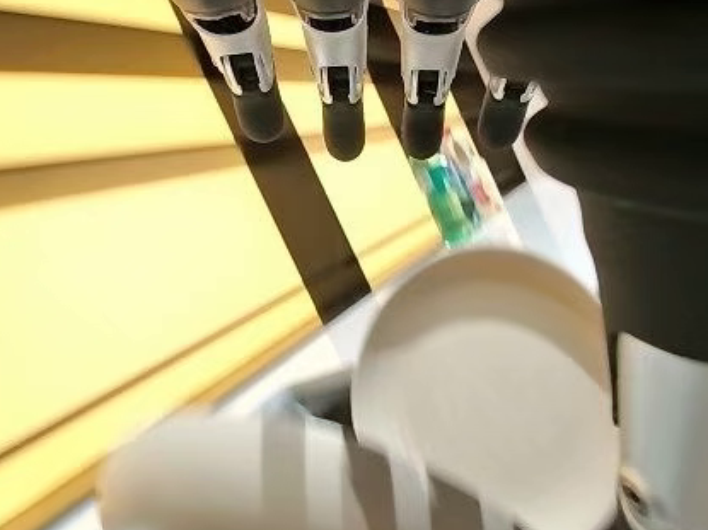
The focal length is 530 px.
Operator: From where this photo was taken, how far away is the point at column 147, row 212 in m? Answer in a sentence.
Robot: From the viewpoint of this photo, the point at column 147, row 212 is 0.687m away.
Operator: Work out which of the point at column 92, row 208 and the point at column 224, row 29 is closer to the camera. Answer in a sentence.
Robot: Comparing the point at column 92, row 208 with the point at column 224, row 29, the nearer to the camera is the point at column 224, row 29.
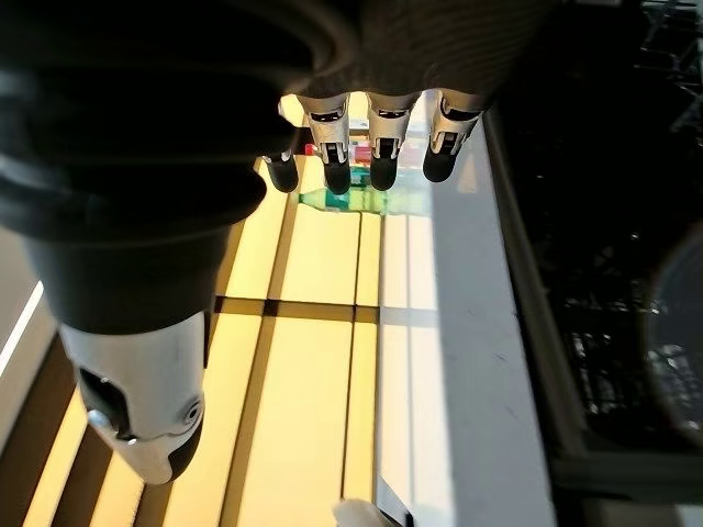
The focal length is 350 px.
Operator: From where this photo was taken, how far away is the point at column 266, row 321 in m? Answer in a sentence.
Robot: From the viewpoint of this photo, the point at column 266, row 321 is 0.879m away.
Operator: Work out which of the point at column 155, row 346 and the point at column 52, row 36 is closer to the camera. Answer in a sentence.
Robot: Comparing the point at column 155, row 346 with the point at column 52, row 36, the nearer to the camera is the point at column 52, row 36.
